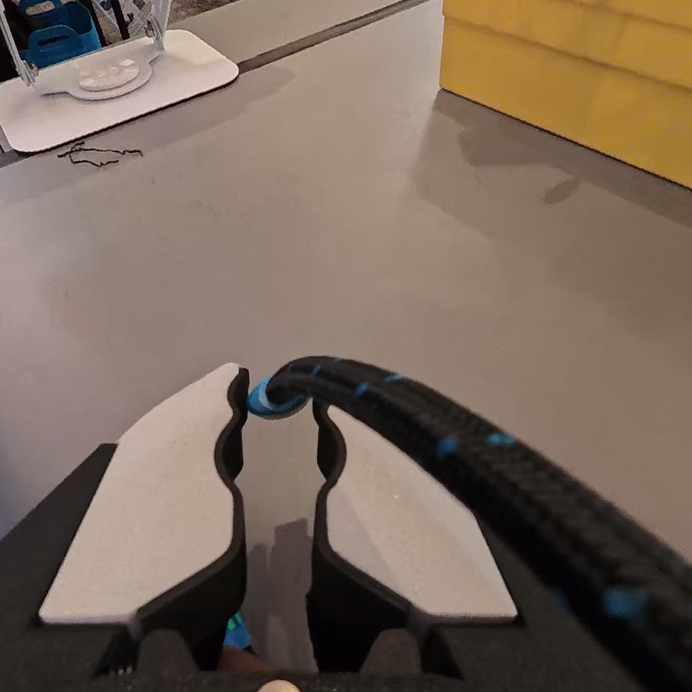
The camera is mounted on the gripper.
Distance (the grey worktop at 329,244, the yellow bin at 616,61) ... 0.206 m
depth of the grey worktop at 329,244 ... 0.302 m
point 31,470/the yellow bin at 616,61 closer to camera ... Point 31,470
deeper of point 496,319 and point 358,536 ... Point 496,319
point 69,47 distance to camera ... 1.675 m
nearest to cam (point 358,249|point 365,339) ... Point 365,339
